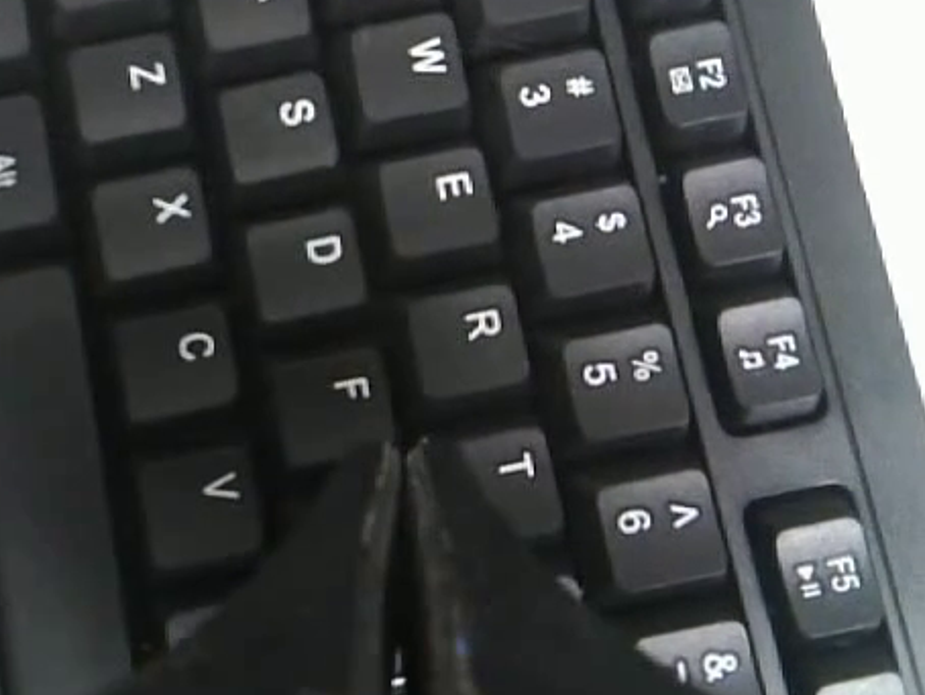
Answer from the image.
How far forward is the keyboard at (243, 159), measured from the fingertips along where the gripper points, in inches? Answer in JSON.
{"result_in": 1.2}
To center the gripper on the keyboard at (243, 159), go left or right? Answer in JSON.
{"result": "left"}
